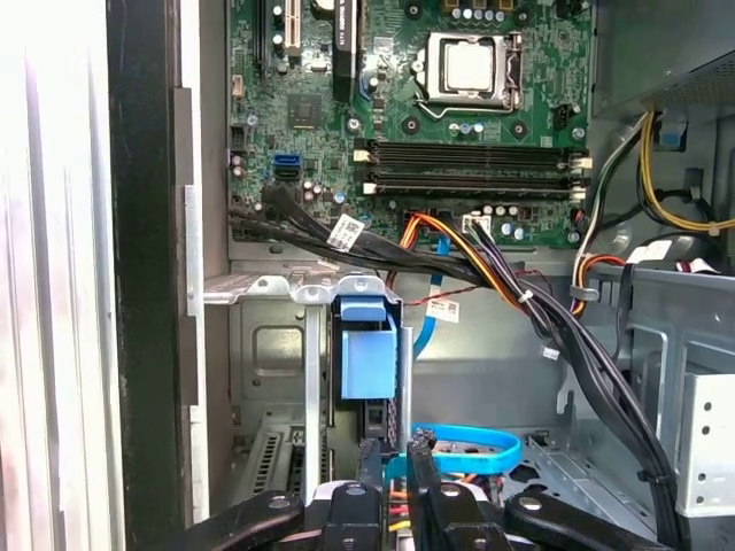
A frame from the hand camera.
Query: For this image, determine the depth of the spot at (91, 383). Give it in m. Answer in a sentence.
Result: The spot at (91, 383) has a depth from the camera of 0.150 m.
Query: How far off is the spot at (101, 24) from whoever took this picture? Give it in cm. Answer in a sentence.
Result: The spot at (101, 24) has a depth from the camera of 14.1 cm.
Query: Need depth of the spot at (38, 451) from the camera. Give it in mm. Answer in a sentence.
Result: The camera is separated from the spot at (38, 451) by 153 mm.
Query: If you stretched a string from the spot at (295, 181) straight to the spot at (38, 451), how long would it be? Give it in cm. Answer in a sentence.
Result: Measured in 3D, the distance from the spot at (295, 181) to the spot at (38, 451) is 20.3 cm.
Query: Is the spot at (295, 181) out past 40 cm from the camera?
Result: No
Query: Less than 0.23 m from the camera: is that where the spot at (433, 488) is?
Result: Yes
